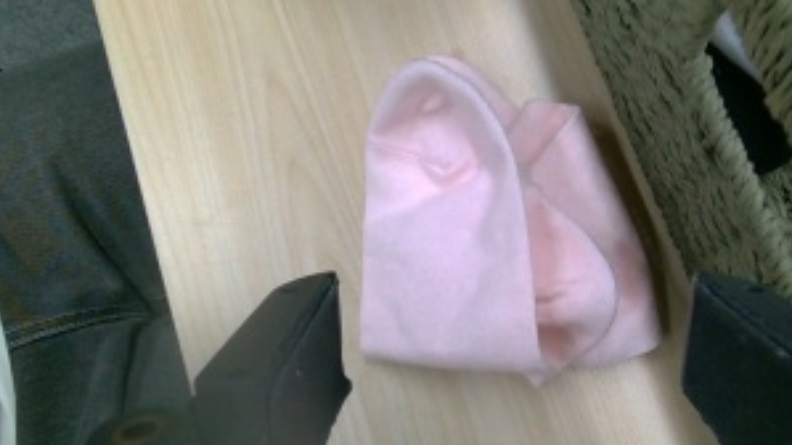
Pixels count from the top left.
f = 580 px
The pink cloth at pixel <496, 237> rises 48 mm from the table.
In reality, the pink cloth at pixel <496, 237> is 99 mm wide.
